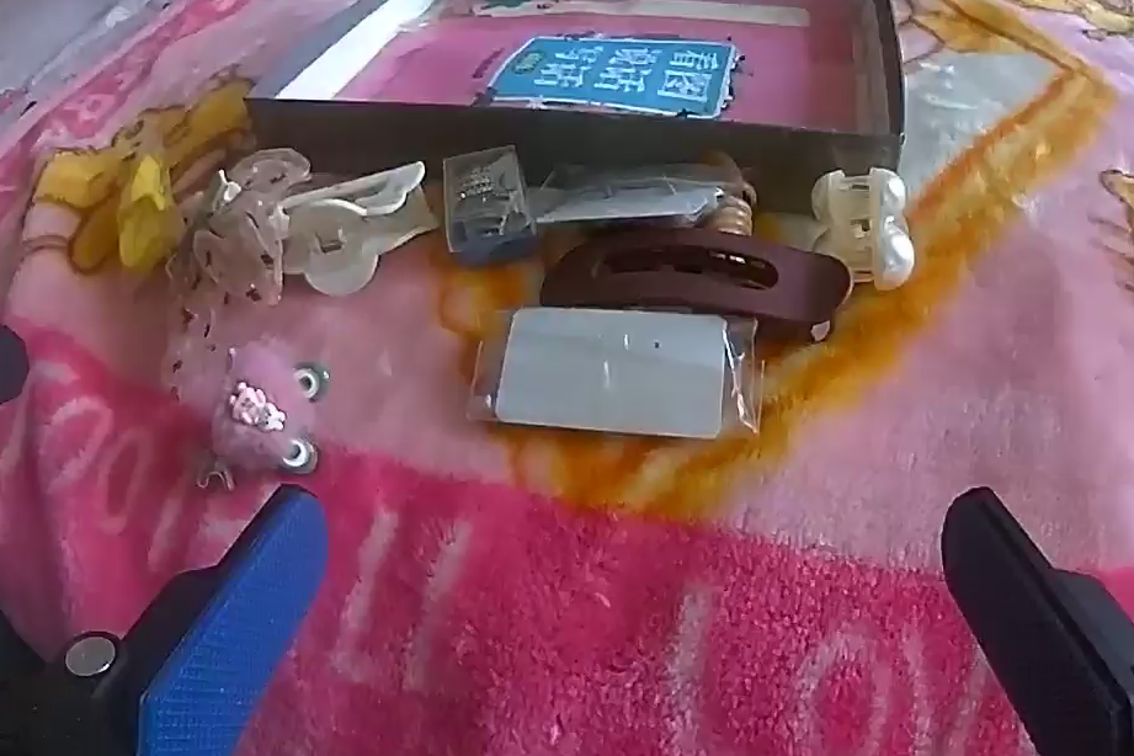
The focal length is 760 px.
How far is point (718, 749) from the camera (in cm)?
16.0
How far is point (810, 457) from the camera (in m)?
0.21
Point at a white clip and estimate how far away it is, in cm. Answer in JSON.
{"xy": [355, 222], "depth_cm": 26.8}
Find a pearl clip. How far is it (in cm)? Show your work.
Position in the image: (872, 222)
Endpoints: (863, 174), (863, 283)
Apparent size = 283 - 174 = 109 px
Physical size ≈ 3.8 cm
Distance = focal length · physical size / apparent size = 760 · 3.8 / 109 = 26.5 cm
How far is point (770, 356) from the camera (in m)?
0.25
